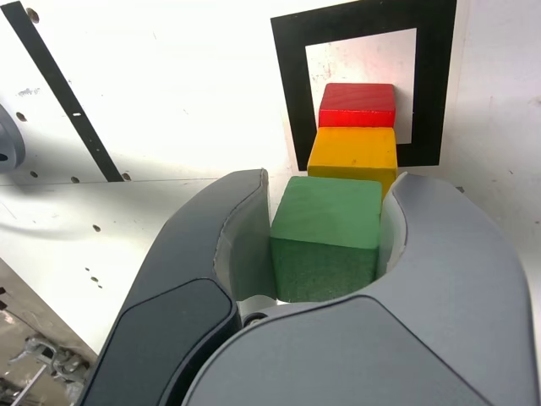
Give a pixel on the yellow cube, and its distance along the optical axis in cm. (353, 153), 15.9 centimetres
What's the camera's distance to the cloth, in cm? I don't see the cloth anywhere in the frame.
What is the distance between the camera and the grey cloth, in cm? I don't see a grey cloth.
What's the z-distance of pixel (200, 102) from the camera, in cm? 23.9 centimetres.
